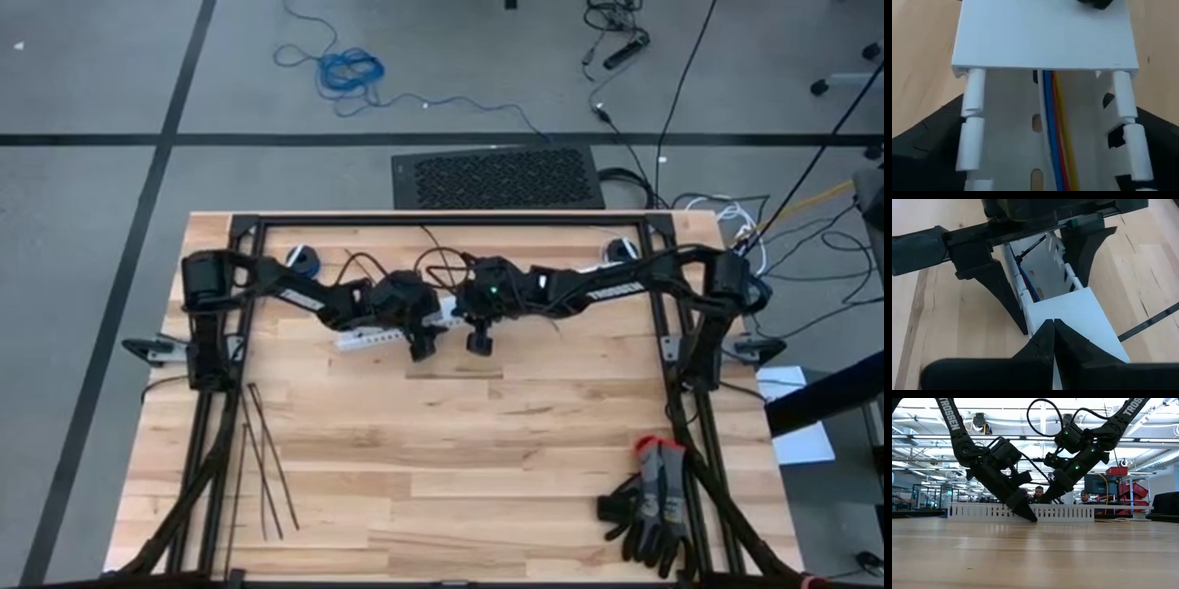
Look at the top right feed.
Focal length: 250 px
The left/right displacement of the flat white lid at 1037,10 relative to the tool tip is 0.3 centimetres left.
According to the wrist camera, the flat white lid at 1037,10 sits relative to the claw's center line at 4.1 centimetres up.
